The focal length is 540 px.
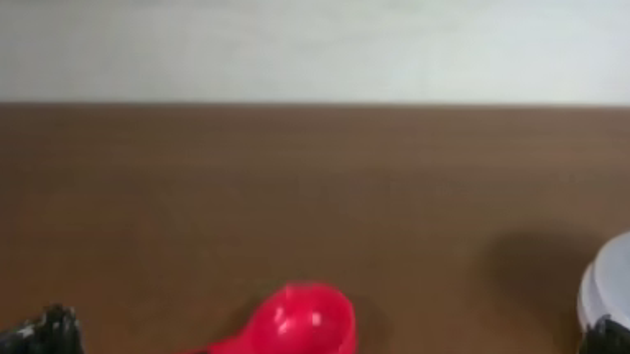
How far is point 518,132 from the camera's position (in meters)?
0.57

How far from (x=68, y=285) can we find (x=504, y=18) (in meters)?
0.50

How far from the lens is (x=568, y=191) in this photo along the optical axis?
46.6 cm

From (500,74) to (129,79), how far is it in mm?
430

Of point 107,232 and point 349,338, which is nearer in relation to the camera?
point 349,338

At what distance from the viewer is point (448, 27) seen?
583mm

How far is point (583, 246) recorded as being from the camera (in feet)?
1.31

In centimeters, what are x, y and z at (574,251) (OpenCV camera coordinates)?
(19.6, 5.6, 39.5)

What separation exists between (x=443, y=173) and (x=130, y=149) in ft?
0.99

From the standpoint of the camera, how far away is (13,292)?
36.0cm

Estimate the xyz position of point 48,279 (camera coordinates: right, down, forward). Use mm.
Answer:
(-180, 69, 371)

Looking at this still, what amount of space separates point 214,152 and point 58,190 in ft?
0.46

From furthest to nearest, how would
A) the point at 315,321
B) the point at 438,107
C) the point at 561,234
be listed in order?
the point at 438,107 > the point at 561,234 > the point at 315,321

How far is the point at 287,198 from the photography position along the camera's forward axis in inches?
18.00

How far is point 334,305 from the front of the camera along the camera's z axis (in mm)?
324

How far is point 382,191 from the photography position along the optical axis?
18.31 inches

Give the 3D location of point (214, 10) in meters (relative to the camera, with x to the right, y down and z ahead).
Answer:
(-0.108, -0.180, 0.575)

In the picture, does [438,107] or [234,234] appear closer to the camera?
[234,234]

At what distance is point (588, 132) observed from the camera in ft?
1.86

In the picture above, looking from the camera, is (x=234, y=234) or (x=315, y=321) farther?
(x=234, y=234)

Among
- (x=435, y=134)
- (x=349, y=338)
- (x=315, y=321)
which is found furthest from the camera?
(x=435, y=134)

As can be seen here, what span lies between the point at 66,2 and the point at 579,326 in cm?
56.7

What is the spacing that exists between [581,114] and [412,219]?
31.8cm
